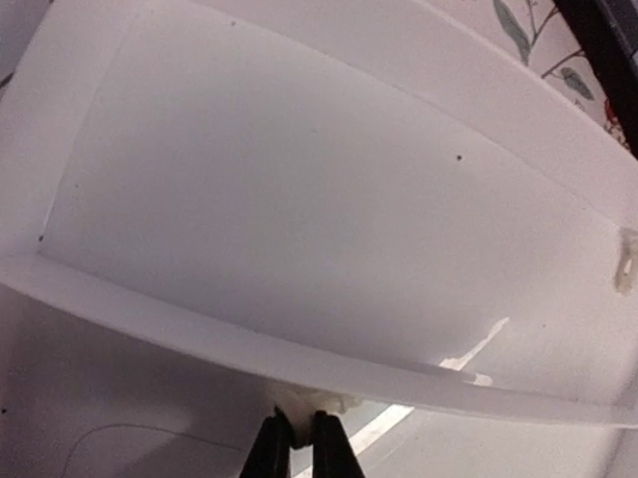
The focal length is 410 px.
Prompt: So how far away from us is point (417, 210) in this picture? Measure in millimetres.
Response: around 113 mm

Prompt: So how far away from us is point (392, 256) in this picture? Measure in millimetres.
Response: around 110 mm

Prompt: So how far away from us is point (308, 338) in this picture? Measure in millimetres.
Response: around 103 mm

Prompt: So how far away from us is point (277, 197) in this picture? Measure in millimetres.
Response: around 101 mm

